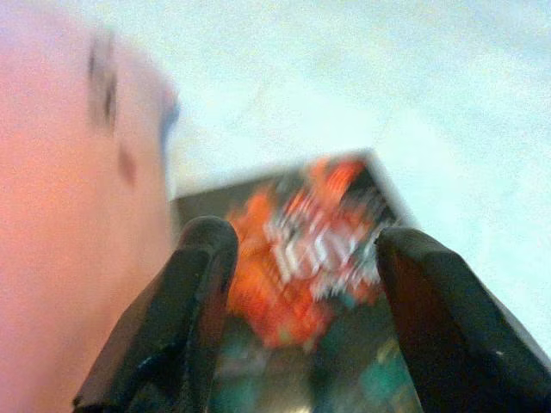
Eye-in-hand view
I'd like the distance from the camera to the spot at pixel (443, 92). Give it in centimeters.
~34.1 cm
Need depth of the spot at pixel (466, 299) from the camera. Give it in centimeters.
~6.6 cm
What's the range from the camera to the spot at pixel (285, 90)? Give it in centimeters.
~32.3 cm
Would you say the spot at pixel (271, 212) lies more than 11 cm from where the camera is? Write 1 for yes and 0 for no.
1
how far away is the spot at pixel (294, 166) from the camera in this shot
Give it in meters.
~0.255 m
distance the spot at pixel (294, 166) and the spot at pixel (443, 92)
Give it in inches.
~7.5 in
